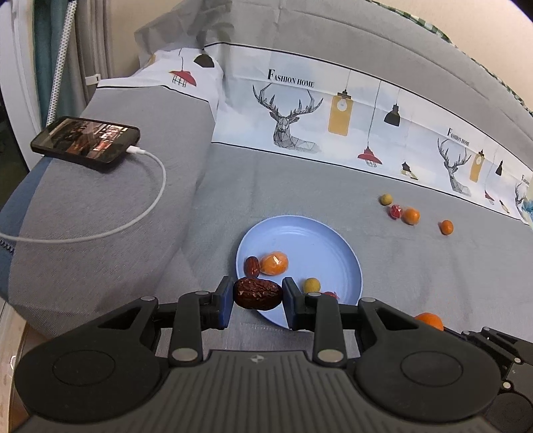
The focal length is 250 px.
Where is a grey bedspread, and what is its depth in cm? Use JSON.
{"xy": [399, 266], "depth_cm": 41.5}
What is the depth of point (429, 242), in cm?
46.9
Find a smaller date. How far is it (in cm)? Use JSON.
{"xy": [252, 266], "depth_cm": 34.6}
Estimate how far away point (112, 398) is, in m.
0.038
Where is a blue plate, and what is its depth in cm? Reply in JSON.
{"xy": [300, 239], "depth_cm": 40.9}
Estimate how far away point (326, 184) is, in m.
0.527
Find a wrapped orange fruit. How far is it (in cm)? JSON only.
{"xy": [274, 263], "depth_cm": 34.5}
